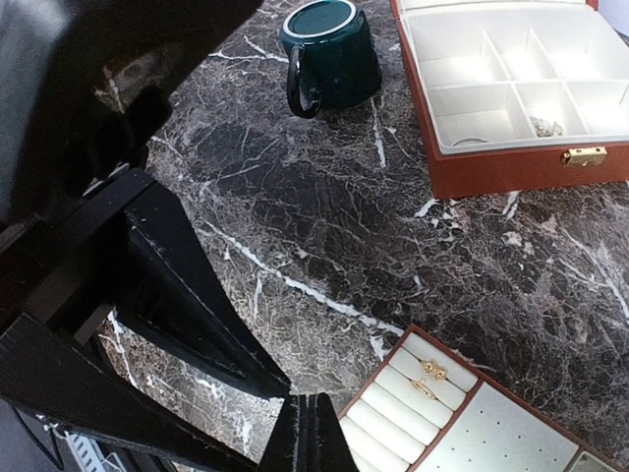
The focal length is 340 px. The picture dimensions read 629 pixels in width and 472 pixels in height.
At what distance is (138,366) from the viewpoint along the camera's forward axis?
11.16 inches

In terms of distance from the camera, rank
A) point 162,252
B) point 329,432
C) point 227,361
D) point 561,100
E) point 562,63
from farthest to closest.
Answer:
1. point 562,63
2. point 561,100
3. point 227,361
4. point 162,252
5. point 329,432

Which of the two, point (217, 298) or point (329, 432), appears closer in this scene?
point (329, 432)

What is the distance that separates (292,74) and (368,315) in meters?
0.209

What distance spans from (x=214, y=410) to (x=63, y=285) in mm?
215

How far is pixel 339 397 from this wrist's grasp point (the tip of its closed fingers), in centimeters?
14.5

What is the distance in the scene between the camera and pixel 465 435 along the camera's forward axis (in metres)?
0.167

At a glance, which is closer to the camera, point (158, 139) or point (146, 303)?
point (146, 303)

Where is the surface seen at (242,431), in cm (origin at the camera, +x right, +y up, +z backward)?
(-5.0, -15.3, -23.2)

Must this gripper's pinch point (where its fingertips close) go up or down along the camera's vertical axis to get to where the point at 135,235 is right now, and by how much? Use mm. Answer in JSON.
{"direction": "up", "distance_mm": 52}

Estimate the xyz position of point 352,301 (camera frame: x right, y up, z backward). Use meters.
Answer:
(0.035, -0.048, -0.247)

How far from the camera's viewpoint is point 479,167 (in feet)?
0.686

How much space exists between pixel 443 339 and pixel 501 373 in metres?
0.050

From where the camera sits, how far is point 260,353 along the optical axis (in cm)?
10.2

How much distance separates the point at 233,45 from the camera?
17.24 inches

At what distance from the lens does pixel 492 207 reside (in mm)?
237

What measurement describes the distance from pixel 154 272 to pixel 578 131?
308 millimetres

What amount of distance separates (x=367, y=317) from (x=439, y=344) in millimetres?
61

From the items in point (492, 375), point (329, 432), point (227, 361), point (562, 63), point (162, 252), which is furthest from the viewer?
point (562, 63)

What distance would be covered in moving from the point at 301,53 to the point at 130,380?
0.343 meters

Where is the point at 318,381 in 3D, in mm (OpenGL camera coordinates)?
(10, -105, -231)

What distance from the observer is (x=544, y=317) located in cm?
19.4

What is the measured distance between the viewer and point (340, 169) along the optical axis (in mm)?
294

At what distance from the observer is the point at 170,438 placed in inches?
2.72

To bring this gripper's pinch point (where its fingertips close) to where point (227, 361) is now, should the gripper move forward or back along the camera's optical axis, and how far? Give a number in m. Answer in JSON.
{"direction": "forward", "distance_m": 0.019}

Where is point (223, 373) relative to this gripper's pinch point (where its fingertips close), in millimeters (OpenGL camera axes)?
(-30, 2, -20)

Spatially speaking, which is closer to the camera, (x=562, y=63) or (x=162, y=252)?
(x=162, y=252)
